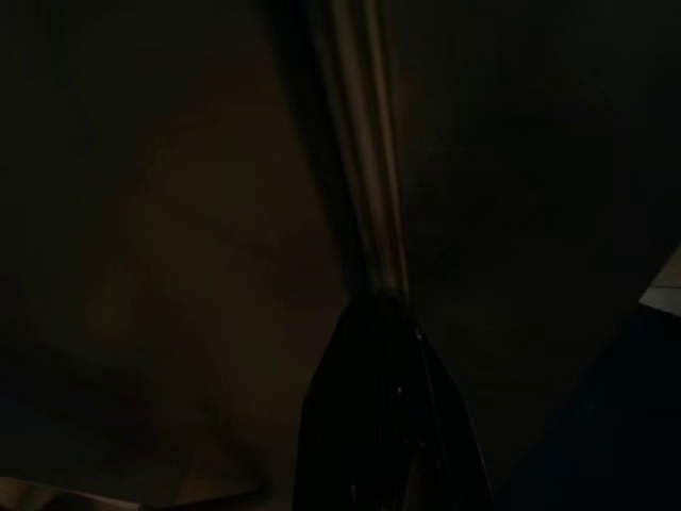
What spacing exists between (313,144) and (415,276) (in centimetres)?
4.2

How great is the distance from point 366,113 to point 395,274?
1.45 inches

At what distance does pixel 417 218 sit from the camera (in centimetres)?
9.0

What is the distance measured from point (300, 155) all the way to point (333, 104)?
0.036ft

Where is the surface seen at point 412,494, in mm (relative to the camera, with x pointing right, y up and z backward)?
(12, -39, -71)

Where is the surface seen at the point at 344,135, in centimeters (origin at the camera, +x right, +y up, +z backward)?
(0.1, 2.0, -7.1)

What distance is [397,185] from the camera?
8.1cm

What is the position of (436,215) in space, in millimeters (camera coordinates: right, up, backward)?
(20, 9, -89)

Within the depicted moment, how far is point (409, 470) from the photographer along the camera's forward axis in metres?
0.07

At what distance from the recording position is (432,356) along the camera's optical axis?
3.20 inches

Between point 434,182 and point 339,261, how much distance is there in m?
0.03

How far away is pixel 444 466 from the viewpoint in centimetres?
6.7

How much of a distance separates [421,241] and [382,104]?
0.113ft

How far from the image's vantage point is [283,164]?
0.247 feet

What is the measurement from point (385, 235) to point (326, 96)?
0.03m

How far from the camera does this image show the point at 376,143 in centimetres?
7.2

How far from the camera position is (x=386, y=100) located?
6.9 centimetres

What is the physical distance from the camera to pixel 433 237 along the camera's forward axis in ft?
0.30
